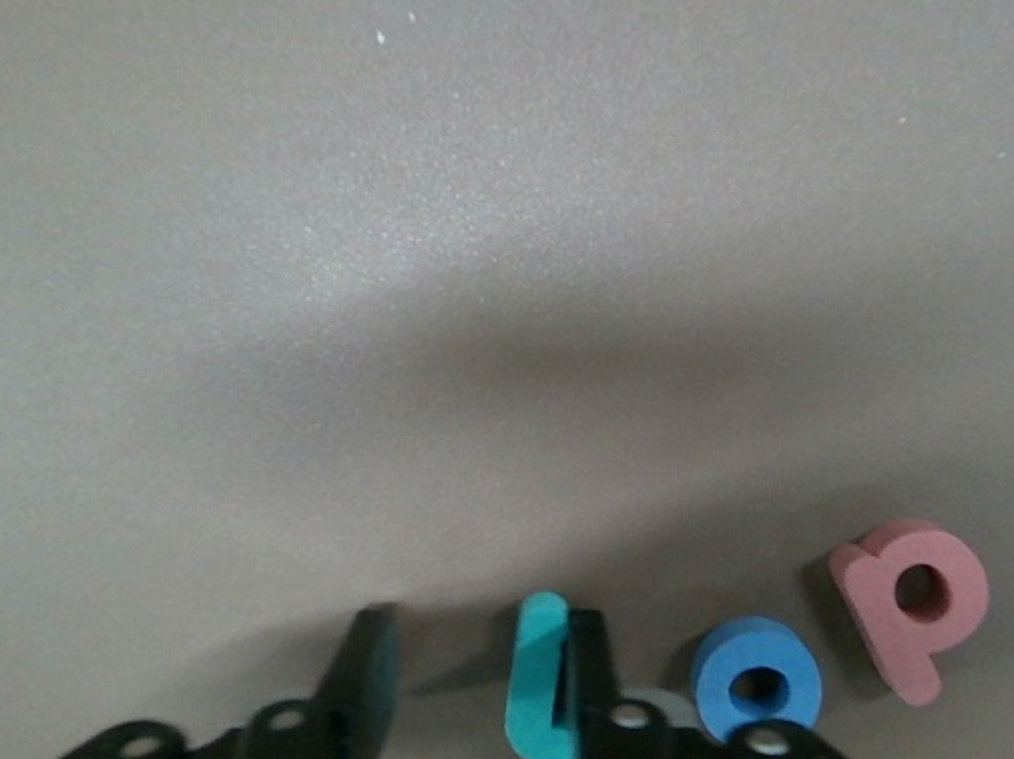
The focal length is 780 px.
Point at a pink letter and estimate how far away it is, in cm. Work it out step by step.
Location: (902, 633)
Endpoints: (863, 634), (984, 575)
Size in the image = √((984 − 863)² + (634 − 575)²) = 135 px
True size ≈ 2.6 cm
Distance = focal length × true size / size in the image = 780 × 2.6 / 135 = 15.0 cm
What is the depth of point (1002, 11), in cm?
14.9
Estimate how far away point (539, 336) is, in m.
0.15
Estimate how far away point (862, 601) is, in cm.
15.2
